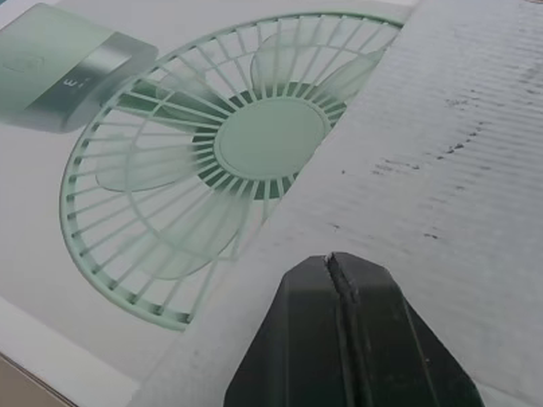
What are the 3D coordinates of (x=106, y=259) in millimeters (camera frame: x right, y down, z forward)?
(-37, 13, 120)

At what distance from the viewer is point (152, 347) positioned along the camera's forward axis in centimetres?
10.2

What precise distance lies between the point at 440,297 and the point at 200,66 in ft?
0.33

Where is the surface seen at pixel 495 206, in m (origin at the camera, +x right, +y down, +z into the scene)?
(0.045, 0.000, 0.104)

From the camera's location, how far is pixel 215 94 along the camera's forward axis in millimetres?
150

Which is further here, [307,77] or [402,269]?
[307,77]

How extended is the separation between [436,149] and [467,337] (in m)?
0.05

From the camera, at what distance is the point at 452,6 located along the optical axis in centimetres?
14.9

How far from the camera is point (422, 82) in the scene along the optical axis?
0.13 meters

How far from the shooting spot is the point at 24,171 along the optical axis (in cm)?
14.8

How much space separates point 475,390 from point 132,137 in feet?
0.36

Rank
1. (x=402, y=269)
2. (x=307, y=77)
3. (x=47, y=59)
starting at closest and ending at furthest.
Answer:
1. (x=402, y=269)
2. (x=307, y=77)
3. (x=47, y=59)

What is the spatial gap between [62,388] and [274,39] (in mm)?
110

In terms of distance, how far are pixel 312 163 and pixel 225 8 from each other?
0.08 meters

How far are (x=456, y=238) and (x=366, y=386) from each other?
48 mm

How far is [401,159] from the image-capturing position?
4.64 inches

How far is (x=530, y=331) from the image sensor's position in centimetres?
8.6

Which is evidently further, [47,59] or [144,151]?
[47,59]

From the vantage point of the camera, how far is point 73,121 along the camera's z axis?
0.516ft

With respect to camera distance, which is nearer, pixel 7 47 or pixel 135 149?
pixel 135 149

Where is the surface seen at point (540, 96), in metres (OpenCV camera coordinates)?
(0.063, -0.025, 0.120)

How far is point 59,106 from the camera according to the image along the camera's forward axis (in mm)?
164

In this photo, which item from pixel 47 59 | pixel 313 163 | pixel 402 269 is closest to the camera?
pixel 402 269
